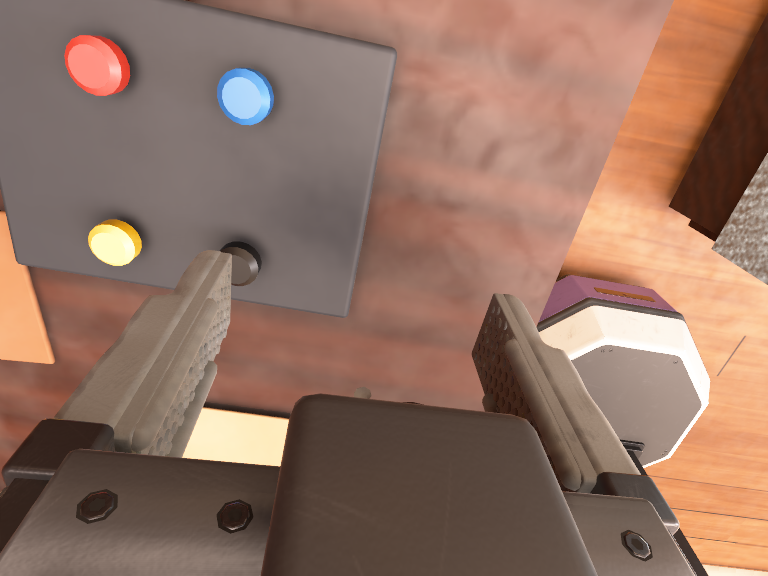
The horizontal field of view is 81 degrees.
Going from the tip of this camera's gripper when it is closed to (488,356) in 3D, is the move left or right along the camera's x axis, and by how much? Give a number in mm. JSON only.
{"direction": "right", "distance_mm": 44}

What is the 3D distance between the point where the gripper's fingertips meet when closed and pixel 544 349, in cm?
6.2

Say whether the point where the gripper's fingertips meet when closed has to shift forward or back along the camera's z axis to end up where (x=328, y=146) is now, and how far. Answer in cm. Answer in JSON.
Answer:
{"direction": "forward", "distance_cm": 5.2}

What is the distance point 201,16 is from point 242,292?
130 mm

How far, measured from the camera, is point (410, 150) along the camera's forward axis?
221mm

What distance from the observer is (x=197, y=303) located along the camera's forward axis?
118mm

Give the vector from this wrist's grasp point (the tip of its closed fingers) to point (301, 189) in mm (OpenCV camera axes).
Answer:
(-32, -55, 62)

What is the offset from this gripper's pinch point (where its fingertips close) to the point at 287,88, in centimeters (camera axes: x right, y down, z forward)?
(-3.5, -9.5, 4.0)

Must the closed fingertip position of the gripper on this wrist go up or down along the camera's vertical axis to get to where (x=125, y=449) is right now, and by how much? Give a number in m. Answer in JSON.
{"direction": "down", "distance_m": 0.023}

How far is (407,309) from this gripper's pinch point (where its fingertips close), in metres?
0.110

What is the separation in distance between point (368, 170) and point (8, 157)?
17.0 centimetres

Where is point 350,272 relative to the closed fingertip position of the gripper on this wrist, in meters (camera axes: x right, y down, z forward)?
(-0.010, -0.015, 0.084)

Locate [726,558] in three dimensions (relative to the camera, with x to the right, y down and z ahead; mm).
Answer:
(1286, 1015, 1688)

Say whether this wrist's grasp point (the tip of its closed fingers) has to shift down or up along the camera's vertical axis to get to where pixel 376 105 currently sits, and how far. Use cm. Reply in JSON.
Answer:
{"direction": "up", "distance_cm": 8.9}

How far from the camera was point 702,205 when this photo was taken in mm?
877

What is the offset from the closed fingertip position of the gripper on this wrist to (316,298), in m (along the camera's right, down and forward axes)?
(-0.030, -0.001, 0.092)

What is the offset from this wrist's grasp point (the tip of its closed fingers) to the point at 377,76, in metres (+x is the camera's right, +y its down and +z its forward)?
(0.005, -0.099, 0.038)

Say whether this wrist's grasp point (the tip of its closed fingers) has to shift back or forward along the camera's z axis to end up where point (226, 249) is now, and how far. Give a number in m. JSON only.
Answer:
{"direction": "forward", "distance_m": 0.062}

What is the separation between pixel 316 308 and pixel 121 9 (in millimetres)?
159

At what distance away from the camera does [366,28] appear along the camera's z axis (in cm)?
19.6
